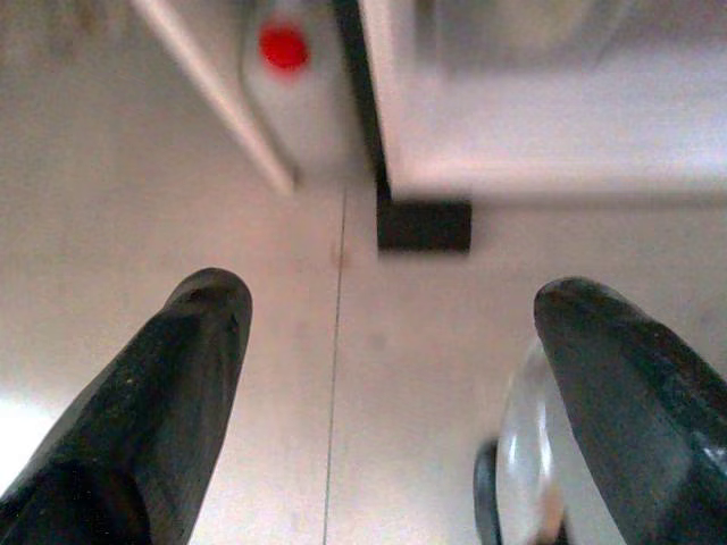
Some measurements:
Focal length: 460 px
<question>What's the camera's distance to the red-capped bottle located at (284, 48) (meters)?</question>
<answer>The red-capped bottle located at (284, 48) has a depth from the camera of 0.385 meters.</answer>
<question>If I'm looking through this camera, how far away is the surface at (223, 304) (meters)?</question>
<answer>The z-distance from the camera to the surface at (223, 304) is 0.085 meters.</answer>
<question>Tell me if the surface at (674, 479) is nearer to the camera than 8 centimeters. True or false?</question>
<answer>True.</answer>
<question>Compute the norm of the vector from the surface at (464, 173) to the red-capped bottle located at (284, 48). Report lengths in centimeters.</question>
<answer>In the real scene, the surface at (464, 173) and the red-capped bottle located at (284, 48) are separated by 22.5 centimeters, point to point.</answer>
